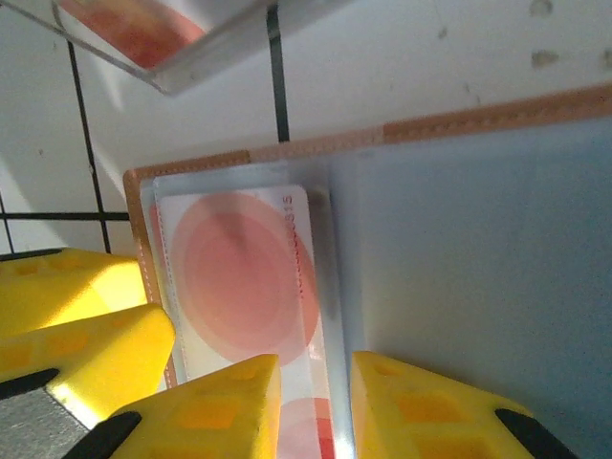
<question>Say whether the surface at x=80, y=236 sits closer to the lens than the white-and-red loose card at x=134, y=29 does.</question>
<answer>Nope</answer>
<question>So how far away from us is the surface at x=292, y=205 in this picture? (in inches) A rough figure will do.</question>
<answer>4in, roughly.</answer>
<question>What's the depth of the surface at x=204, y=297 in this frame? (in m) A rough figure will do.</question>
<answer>Close to 0.12m.</answer>
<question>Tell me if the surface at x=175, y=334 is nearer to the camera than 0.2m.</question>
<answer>Yep</answer>
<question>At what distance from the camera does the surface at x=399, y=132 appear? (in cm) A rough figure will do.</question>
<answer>Its depth is about 9cm.</answer>
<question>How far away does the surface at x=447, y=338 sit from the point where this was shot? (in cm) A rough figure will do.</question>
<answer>About 9cm from the camera.</answer>
